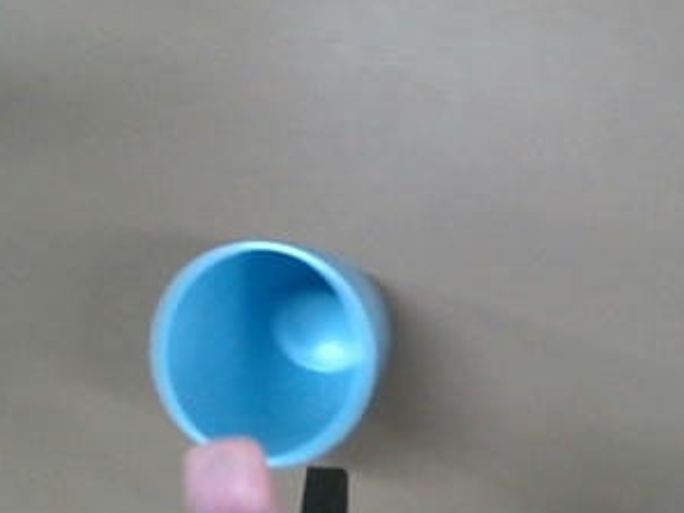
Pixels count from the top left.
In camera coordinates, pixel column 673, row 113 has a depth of 15.0 in.
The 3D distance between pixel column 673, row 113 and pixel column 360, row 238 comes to 5.9 in.
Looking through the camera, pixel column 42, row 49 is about 17.3 in away.
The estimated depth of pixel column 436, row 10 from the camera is 15.7 in.
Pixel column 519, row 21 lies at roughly 15.5 in from the camera.
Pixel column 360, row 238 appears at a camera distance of 16.3 in.
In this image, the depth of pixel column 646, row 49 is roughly 15.1 in.
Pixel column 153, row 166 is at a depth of 17.0 in.
